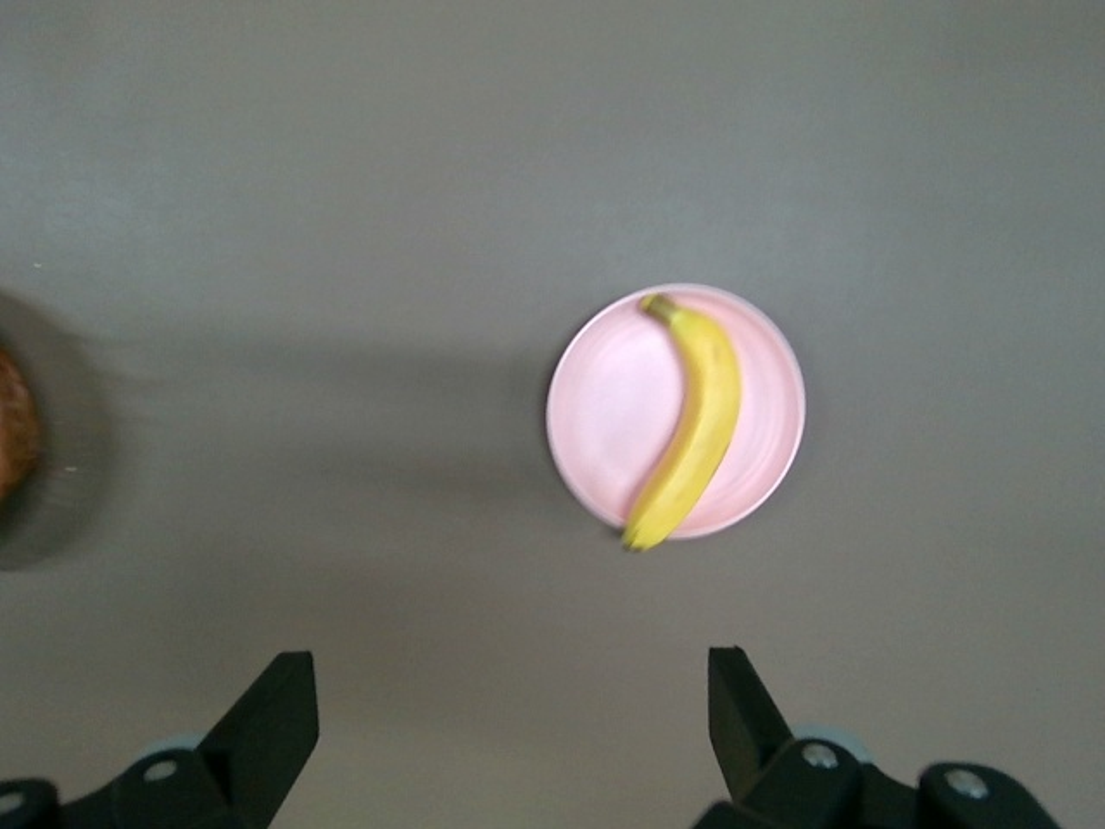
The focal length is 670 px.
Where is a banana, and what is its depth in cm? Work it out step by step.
Location: (694, 423)
Edges: (676, 529), (694, 310)
Apparent size = √((694 − 676)² + (529 − 310)²) = 220 px
True size ≈ 16.3 cm
Depth = focal length × true size / apparent size = 670 × 16.3 / 220 = 49.6 cm
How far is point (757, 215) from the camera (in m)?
0.514
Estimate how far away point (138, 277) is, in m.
0.541
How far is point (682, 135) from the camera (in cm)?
50.7
